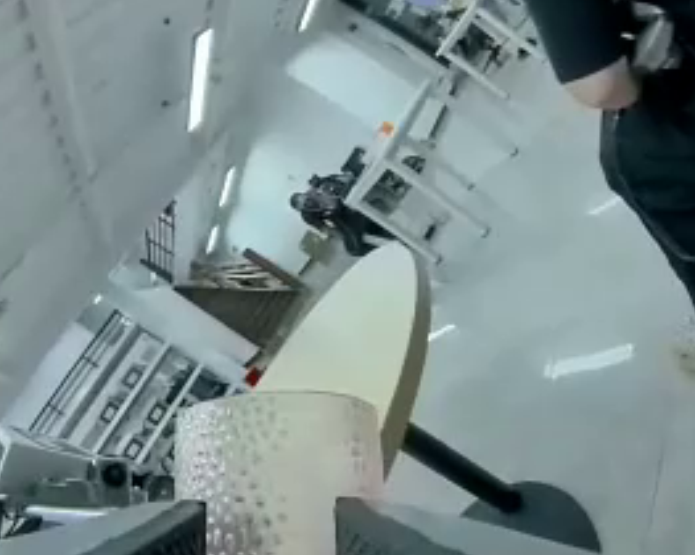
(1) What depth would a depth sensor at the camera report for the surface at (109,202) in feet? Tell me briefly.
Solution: 12.4 feet.
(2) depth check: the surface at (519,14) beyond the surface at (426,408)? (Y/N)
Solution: Y
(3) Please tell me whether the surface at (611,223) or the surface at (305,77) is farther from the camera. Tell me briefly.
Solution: The surface at (305,77) is the farther one.
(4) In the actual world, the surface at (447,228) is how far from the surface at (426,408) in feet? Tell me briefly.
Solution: Close to 5.5 feet.
